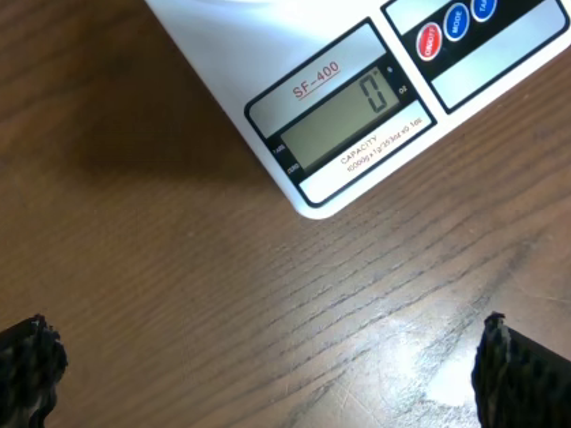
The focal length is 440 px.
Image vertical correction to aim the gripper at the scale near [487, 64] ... up
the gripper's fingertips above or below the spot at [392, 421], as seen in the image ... above
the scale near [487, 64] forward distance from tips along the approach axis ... 13 centimeters
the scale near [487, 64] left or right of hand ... right
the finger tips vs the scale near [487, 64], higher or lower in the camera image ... lower
